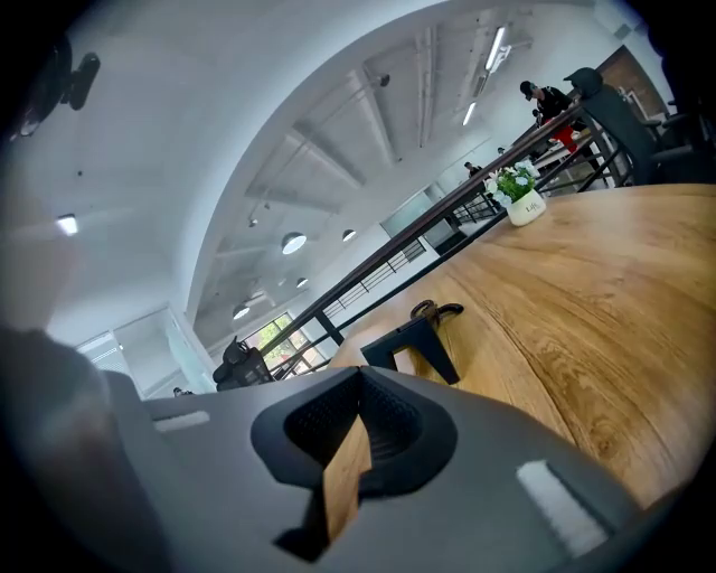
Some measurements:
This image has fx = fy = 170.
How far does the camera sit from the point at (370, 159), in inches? 159.5 in
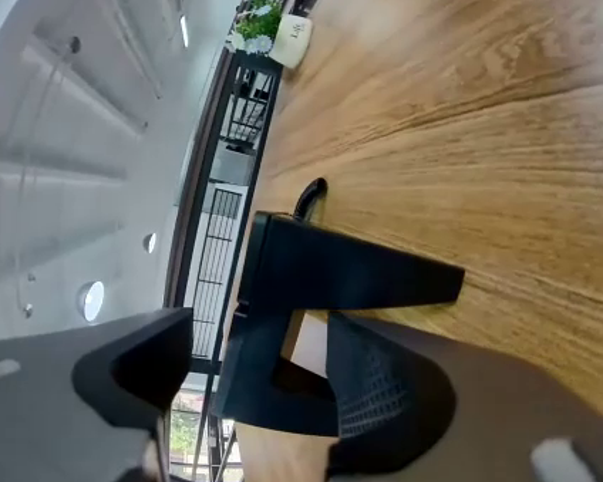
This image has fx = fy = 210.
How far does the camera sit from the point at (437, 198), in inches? 4.8 in
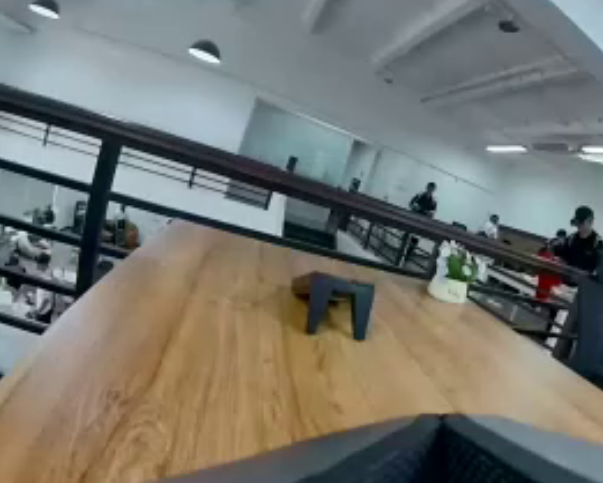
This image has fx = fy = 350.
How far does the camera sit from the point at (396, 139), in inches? 232.4 in
